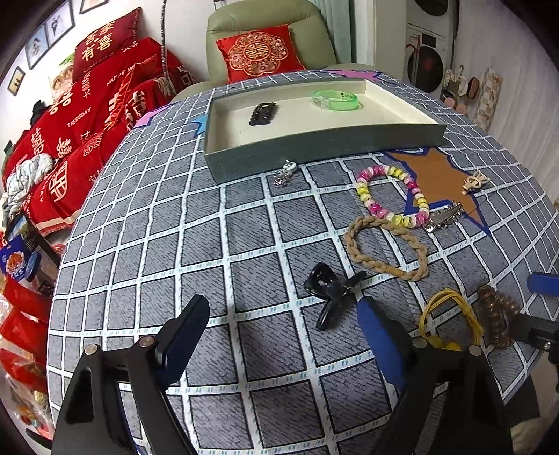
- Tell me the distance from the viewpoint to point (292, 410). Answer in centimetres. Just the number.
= 9.1
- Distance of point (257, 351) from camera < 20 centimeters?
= yep
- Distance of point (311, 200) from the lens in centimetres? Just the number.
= 17.5
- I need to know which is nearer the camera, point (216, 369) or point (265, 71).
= point (216, 369)
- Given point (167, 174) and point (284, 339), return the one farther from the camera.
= point (167, 174)
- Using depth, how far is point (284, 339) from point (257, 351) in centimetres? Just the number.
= 1.8
